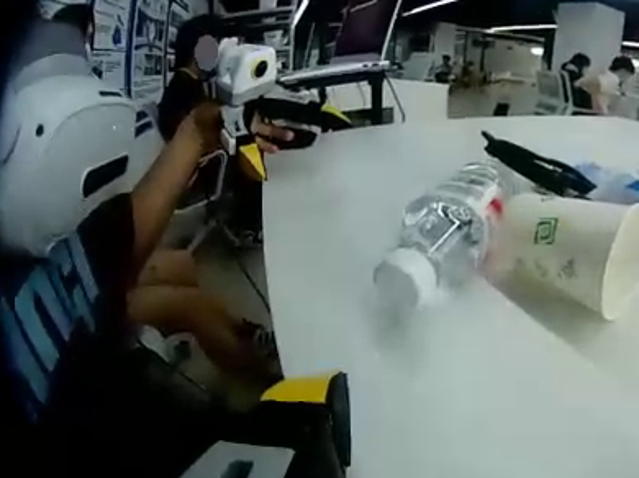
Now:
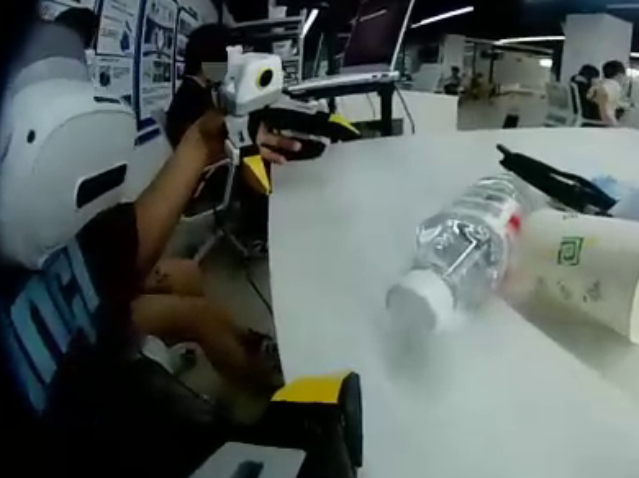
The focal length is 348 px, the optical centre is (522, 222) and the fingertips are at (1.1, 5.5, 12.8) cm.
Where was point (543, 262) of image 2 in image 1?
[521, 242]
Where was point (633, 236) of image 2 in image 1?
[606, 217]
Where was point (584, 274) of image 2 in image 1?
[559, 252]
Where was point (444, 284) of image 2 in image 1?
[428, 261]
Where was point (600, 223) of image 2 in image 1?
[576, 205]
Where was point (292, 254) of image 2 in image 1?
[285, 239]
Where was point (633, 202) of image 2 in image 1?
[612, 187]
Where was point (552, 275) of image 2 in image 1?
[530, 255]
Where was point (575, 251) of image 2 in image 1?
[551, 231]
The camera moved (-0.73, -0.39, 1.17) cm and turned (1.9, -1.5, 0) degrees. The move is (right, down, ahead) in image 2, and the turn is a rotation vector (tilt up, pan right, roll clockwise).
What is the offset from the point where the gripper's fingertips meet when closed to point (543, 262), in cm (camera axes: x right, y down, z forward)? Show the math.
In image 1: (521, 242)
Lens distortion: small
Corrected for the turn = (521, 242) rotated by (-1.9, 1.5, 0) degrees = (530, 254)
Parallax in x = 530 − 543 = -13 px
Pixels from centre = 530 − 522 = 8 px
Depth = (focal length × move right − pixels from centre × move ahead) / parallax = (348 × (-0.73) − 8 × 1.17) / (-13) = (-254.04 − 9.36) / (-13) = -263.4 / (-13) = 20.3 cm
Right of the camera = (x − centre x) × depth / focal length = (543 − 522) × 20.3 / 348 = 1.2 cm
Down from the camera = (y − centre y) × depth / focal length = (262 − 222) × 20.3 / 348 = 2.3 cm
Offset = (right, down, depth) − fingertips = (1.2, 2.3, 20.3) − (1.1, 5.5, 12.8) = (0.1, -3.2, 7.5) cm
Would the fingertips close on that exact spot? no
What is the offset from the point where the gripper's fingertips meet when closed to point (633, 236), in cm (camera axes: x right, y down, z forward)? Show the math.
In image 1: (606, 217)
Lens distortion: too large to triangulate
Depth ≈ 17.7 cm
Right of the camera ≈ 5.8 cm
Down from the camera ≈ 0.7 cm
Offset = (right, down, depth) − fingertips = (5.8, 0.7, 17.7) − (1.1, 5.5, 12.8) = (4.7, -4.8, 4.9) cm
Would the fingertips close on that exact spot? no
